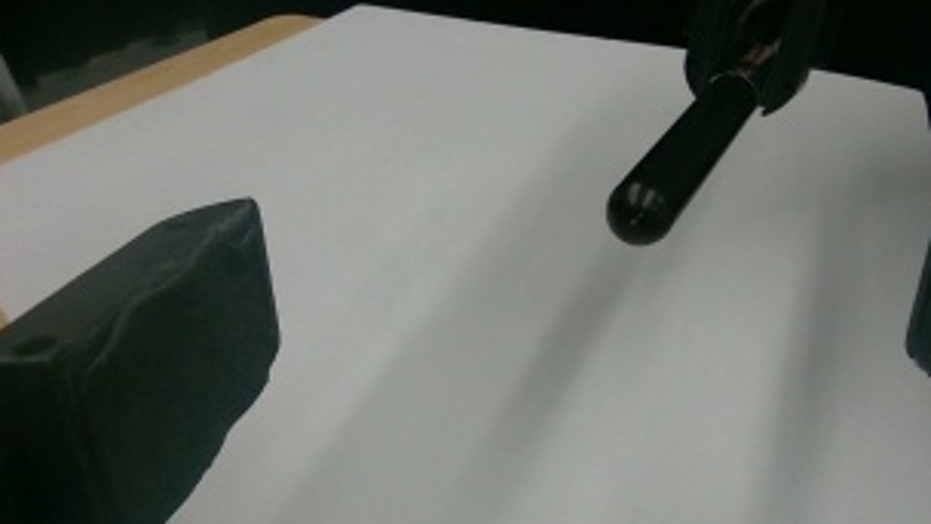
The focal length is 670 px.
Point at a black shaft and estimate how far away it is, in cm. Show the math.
Location: (656, 191)
Opposite edges: (660, 140), (702, 175)
Apparent size = √((702 − 660)² + (175 − 140)²) = 55 px
Real size ≈ 1.4 cm
Distance = focal length × real size ÷ apparent size = 670 × 1.4 ÷ 55 = 17.1 cm
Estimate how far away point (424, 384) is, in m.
0.245
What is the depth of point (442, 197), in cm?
35.8
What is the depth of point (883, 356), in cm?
26.3
